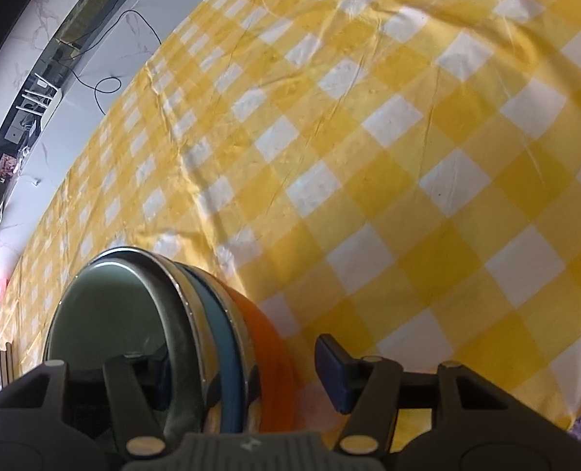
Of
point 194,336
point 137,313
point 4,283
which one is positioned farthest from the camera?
point 4,283

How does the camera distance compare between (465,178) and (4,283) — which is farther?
(4,283)

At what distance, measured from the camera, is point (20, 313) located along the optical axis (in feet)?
1.543

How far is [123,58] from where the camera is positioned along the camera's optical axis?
1.202 m

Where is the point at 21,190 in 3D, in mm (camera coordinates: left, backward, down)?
(1233, -1343, -229)

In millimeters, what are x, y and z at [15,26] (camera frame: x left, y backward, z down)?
(1126, -1019, -927)

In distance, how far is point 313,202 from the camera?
0.676 feet

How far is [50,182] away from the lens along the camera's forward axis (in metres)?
1.395

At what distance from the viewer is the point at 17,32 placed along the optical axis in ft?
3.428

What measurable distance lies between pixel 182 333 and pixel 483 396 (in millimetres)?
87

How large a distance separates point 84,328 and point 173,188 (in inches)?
6.65

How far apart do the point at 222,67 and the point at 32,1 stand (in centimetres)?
145.4

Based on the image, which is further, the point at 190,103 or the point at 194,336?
the point at 190,103

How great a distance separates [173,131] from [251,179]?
0.135 m

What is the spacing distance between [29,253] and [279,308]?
551 mm

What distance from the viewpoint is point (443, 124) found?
174mm

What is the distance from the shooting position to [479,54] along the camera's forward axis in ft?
0.558

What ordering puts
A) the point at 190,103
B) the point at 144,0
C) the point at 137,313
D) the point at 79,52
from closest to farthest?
the point at 137,313, the point at 190,103, the point at 144,0, the point at 79,52

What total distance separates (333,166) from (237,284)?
9.1 cm

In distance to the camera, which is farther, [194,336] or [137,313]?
[137,313]

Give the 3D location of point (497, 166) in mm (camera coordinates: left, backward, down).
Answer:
(-99, -151, -33)

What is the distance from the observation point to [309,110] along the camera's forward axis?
0.231 meters

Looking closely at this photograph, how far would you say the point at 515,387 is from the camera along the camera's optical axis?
0.118 metres
